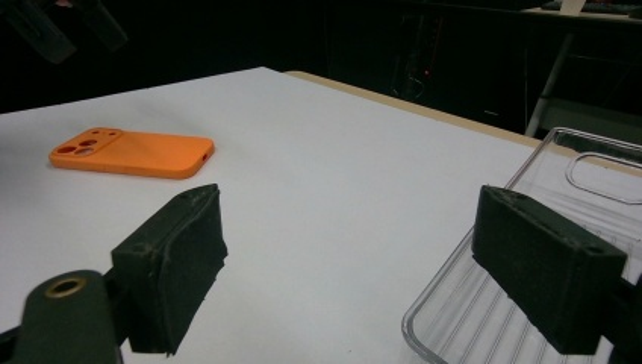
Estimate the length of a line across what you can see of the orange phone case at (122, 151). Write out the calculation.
Real size ≈ 15.4 cm
Endpoints: (59, 145), (206, 159)
Size in the image = sqrt((206 - 59)^2 + (159 - 145)^2) = 148 px
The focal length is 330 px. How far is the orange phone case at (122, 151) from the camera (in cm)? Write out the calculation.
Depth = focal length * real size / size in the image = 330 * 15.4 / 148 = 34.3 cm
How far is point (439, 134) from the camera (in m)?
0.43
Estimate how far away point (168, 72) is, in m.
0.96
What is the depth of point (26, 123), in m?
0.41
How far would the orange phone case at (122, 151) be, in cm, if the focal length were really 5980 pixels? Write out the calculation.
Depth = focal length * real size / size in the image = 5980 * 15.4 / 148 = 622.2 cm
